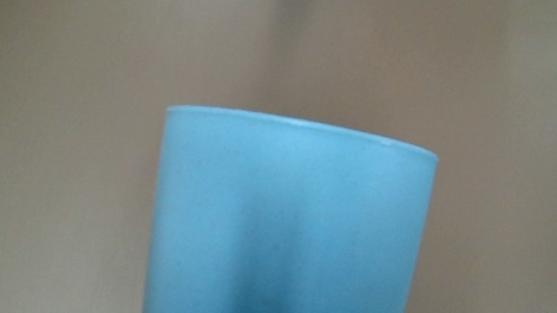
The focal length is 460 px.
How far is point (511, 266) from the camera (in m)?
0.51
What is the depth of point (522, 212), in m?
0.54
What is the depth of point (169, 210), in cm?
10.1
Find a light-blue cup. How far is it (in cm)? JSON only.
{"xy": [288, 221], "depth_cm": 9.2}
